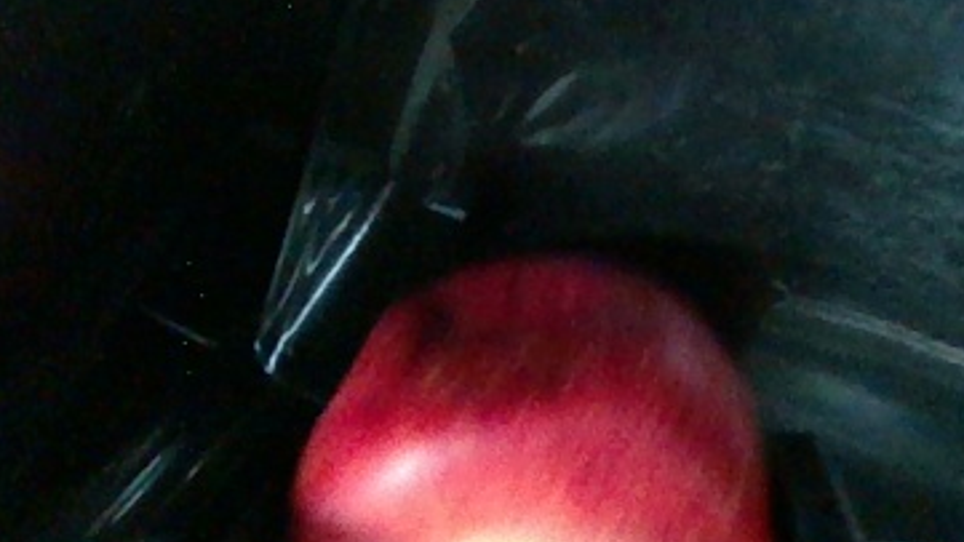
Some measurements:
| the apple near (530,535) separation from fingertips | 43 millimeters |
